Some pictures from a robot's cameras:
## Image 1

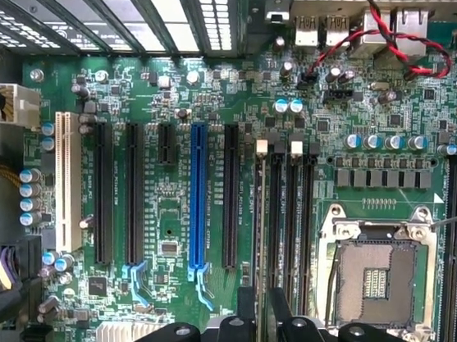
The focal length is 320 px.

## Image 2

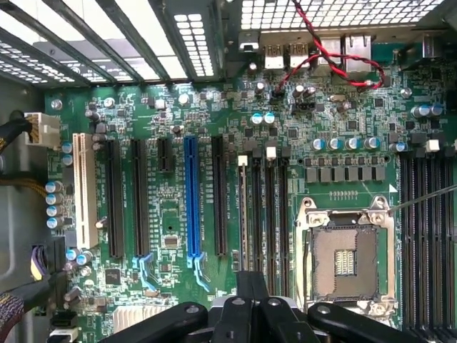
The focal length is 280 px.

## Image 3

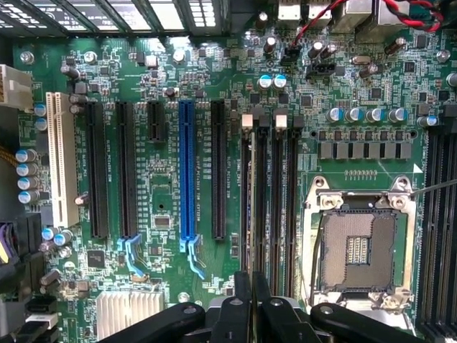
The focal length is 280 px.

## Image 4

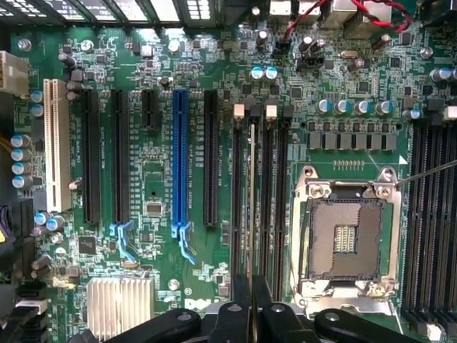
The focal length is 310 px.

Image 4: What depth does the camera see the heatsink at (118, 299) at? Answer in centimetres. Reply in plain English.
21 cm from the camera.
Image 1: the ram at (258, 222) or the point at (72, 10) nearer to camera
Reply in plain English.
The point at (72, 10) sits closer.
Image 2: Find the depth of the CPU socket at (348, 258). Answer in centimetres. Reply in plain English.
The camera is 22 cm from the CPU socket at (348, 258).
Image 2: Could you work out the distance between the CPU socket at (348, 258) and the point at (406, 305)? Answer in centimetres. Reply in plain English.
I'd say 6 cm.
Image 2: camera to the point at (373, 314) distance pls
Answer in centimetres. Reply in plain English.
Close to 21 cm.
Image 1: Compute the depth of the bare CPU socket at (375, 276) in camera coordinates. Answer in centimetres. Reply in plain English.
Depth: 21 cm.
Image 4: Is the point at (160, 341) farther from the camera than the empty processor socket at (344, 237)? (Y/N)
N
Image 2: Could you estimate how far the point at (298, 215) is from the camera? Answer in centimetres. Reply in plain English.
Roughly 22 cm from the viewpoint.
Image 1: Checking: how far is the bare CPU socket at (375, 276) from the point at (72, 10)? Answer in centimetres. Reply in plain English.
Approximately 23 cm.
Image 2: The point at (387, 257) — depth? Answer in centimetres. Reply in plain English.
I'd estimate 22 cm.
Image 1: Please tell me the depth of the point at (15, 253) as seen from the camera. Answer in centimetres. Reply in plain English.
The depth is 19 cm.
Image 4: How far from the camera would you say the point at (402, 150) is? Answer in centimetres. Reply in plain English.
21 cm from the camera.
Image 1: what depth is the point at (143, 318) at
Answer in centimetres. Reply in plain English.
21 cm from the camera.
